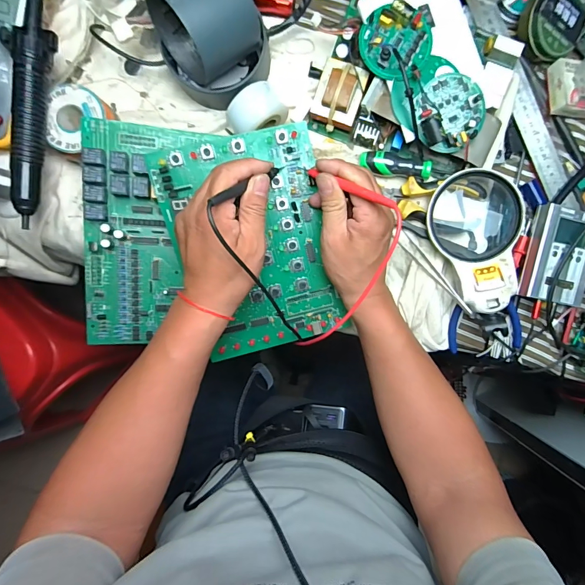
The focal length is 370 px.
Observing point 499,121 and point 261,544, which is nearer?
point 261,544

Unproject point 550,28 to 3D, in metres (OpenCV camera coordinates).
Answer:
(0.271, -0.275, 0.377)

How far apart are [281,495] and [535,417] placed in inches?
26.33

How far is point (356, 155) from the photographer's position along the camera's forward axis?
0.42 metres

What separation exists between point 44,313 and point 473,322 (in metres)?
0.75

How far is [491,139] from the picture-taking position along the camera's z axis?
382 millimetres

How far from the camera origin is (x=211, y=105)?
43.6 cm

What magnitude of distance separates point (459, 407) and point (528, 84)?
1.186 ft

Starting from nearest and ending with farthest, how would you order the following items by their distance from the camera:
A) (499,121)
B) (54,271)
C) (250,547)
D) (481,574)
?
(481,574) → (250,547) → (499,121) → (54,271)

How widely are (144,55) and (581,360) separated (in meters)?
0.61

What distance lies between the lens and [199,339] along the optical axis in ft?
1.10

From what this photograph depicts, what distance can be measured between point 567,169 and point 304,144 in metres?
0.31

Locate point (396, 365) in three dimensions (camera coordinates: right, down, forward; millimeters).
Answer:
(108, 76, 368)

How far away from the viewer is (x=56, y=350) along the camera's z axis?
710 mm

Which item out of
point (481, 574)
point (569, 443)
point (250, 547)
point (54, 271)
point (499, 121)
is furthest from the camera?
point (569, 443)

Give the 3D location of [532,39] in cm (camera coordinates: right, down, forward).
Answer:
(25.8, -26.9, 38.6)

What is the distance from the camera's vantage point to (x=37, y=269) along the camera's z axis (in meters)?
0.50

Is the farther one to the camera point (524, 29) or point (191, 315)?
point (524, 29)

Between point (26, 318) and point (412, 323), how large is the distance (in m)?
0.67

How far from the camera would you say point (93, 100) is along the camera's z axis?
409 millimetres

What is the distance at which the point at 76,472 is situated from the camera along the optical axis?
31.4cm

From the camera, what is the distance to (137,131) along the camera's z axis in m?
0.41

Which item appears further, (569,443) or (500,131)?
(569,443)
